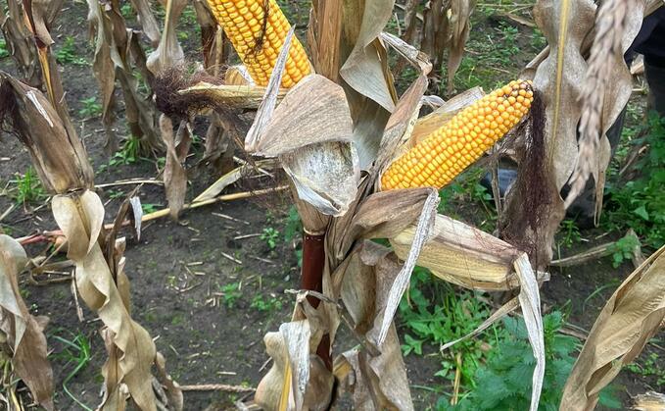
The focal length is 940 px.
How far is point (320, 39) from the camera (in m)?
0.86
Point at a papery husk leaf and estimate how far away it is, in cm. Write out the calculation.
Location: (408, 262)
Opposite edges: (379, 344), (436, 191)
Apparent size = √((436 - 379)² + (344 - 191)²) = 163 px
Real size ≈ 14.8 cm
Depth = focal length · real size / apparent size = 940 · 14.8 / 163 = 85.3 cm
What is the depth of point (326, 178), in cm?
85.2
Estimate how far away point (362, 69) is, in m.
0.94
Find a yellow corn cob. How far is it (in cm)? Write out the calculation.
Location: (459, 139)
Opposite edges: (381, 188), (532, 90)
Apparent size = √((532 - 381)² + (188 - 90)²) = 180 px
Real size ≈ 16.9 cm
Depth = focal length · real size / apparent size = 940 · 16.9 / 180 = 88.3 cm
